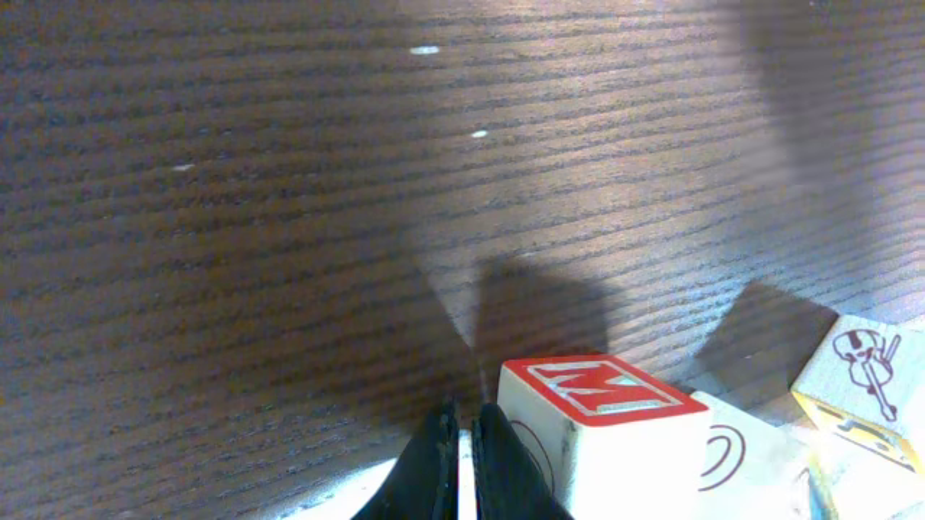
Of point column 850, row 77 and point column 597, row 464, point column 597, row 464 is higher.
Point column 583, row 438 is 3.0cm above the work surface.
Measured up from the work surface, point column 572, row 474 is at 2.9cm.
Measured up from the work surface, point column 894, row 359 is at 1.8cm.
